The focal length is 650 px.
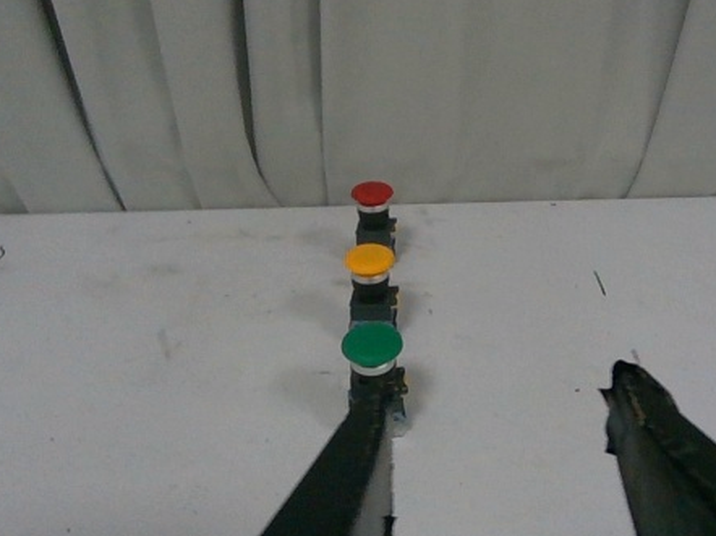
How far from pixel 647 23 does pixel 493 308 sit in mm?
304

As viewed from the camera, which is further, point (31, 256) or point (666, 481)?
point (31, 256)

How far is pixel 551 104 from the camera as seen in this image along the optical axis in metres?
0.62

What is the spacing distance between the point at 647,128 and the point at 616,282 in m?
0.18

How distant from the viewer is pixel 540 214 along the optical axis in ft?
2.24

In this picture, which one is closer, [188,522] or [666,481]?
[666,481]

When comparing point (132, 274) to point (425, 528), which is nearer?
point (425, 528)

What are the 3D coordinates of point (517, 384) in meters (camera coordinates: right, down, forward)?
(0.118, 0.086, 0.470)

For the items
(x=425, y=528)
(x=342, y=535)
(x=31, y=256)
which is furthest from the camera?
(x=31, y=256)

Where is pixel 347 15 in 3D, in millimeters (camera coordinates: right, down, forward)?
(-9, -229, 579)

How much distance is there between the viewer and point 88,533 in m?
0.40

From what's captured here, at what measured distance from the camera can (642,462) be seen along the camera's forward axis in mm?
84

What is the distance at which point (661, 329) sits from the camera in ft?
1.68

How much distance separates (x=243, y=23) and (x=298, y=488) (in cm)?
59.3

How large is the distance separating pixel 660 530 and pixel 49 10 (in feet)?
2.26

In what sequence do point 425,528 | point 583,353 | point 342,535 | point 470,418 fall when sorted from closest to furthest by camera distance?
point 342,535 → point 425,528 → point 470,418 → point 583,353

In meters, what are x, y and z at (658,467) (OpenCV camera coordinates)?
(0.038, 0.025, 0.080)

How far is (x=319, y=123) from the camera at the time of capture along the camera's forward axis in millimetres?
656

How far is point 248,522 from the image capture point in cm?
39.7

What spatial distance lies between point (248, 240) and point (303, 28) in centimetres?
21.9

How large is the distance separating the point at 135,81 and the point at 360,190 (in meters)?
0.25

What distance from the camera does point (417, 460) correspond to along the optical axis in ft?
1.38

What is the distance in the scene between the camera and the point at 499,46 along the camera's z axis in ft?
1.94
